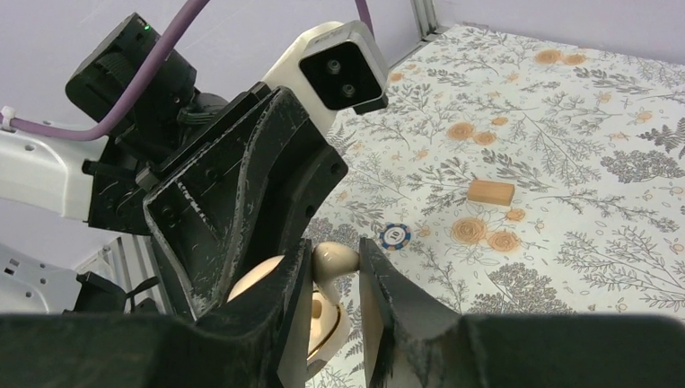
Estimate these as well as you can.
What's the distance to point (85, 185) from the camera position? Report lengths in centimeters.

~27.5 centimeters

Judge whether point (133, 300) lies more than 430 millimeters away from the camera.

yes

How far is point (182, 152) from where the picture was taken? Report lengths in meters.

~0.211 meters

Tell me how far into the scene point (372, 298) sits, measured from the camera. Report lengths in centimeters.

~11.2 centimeters

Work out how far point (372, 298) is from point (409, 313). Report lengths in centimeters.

~3.6 centimeters

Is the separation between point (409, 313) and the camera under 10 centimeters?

yes

